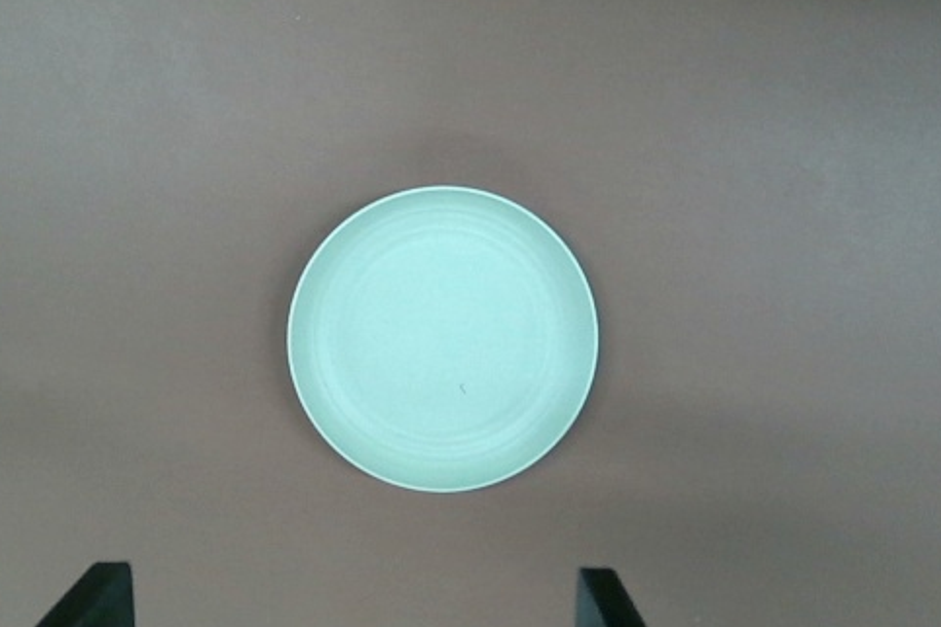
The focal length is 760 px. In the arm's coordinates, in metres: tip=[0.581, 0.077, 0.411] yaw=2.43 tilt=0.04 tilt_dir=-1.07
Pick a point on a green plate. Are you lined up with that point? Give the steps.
Green plate: pixel (443, 337)
Where the gripper would land: (411, 332)
Error right in the image: about 0.023 m
Error up in the image: about -0.004 m
Image right, in the arm's axes = (cos(yaw), sin(yaw)) = (cos(2.43), sin(2.43)) = (-0.757, 0.653)
Image up, in the arm's axes = (-sin(yaw), cos(yaw)) = (-0.653, -0.757)
Move = error right * image right + error up * image up = 0.023 * (-0.757, 0.653) + (-0.004) * (-0.653, -0.757) = (-0.015, 0.018) m
Goal = tip + move = (0.581, 0.077) + (-0.015, 0.018) = (0.566, 0.095) m
Distance to move = sqrt((-0.015)^2 + 0.018^2) = 0.023 m
Lined up (within 0.02 m)? 0.023 >= 0.02, so no
